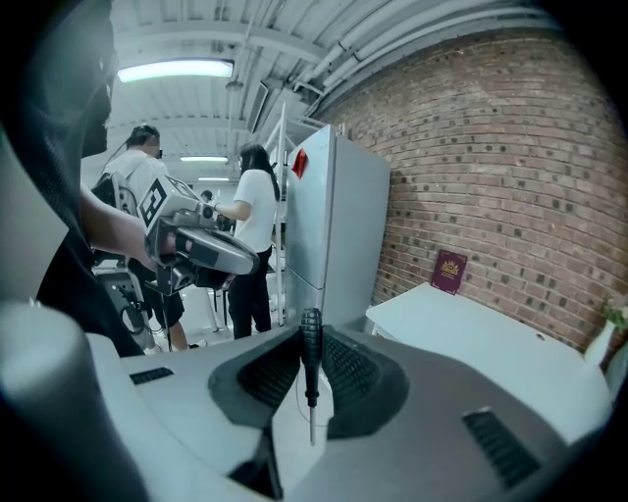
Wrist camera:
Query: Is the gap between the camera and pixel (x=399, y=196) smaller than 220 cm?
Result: Yes.
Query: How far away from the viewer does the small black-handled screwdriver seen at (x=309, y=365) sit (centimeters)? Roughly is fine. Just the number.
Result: 10
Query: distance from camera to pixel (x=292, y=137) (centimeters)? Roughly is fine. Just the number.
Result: 116
